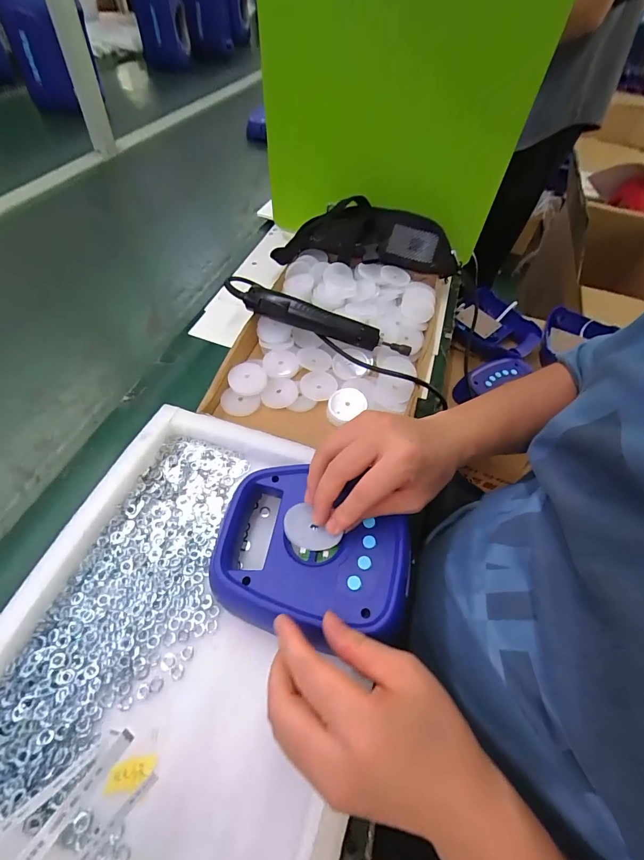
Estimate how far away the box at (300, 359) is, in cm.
55.3
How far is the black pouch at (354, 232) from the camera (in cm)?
64.4
